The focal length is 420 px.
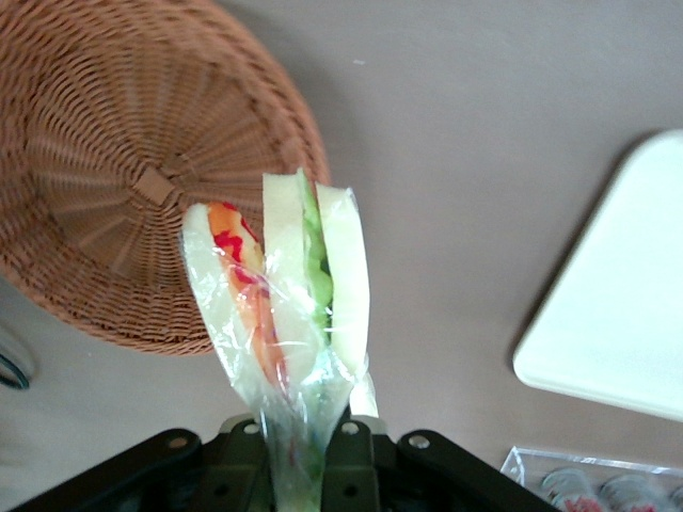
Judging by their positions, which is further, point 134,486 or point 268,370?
point 268,370

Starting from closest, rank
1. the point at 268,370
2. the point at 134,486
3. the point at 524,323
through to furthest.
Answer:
the point at 134,486, the point at 268,370, the point at 524,323

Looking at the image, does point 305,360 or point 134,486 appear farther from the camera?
point 305,360

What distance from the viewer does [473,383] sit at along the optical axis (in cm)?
44.7

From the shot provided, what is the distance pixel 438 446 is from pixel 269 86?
23.1 cm

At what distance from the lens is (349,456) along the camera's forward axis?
10.1cm

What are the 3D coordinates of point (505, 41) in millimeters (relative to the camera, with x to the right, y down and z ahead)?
(115, -158, 295)

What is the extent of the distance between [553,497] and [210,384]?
1.390 ft

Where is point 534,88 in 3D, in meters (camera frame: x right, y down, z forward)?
(0.142, -0.130, 0.308)

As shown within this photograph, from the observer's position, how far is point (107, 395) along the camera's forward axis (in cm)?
47.8

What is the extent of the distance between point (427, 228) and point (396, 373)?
0.171 m

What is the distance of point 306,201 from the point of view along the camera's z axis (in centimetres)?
12.9

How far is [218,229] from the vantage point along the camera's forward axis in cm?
12.5

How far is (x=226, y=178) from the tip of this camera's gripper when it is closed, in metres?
0.223

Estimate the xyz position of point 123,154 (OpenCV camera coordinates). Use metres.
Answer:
(-0.177, -0.086, 0.329)

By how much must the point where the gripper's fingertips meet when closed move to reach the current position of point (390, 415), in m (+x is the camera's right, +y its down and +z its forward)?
(0.065, 0.125, 0.311)

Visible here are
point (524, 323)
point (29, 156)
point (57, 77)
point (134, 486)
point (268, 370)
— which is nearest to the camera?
point (134, 486)

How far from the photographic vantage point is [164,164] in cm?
33.0

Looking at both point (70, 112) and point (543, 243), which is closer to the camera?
point (70, 112)

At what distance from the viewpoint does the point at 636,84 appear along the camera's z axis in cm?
30.5

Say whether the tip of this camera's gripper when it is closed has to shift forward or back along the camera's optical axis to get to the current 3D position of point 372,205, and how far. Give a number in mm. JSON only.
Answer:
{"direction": "forward", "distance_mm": 193}

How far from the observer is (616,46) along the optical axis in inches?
11.56

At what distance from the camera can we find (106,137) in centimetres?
32.3

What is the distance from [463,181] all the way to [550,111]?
0.081m

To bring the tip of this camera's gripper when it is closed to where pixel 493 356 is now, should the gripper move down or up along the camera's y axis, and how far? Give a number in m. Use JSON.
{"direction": "down", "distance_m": 0.047}

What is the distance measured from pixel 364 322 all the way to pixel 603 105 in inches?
11.81

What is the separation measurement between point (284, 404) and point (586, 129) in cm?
32.2
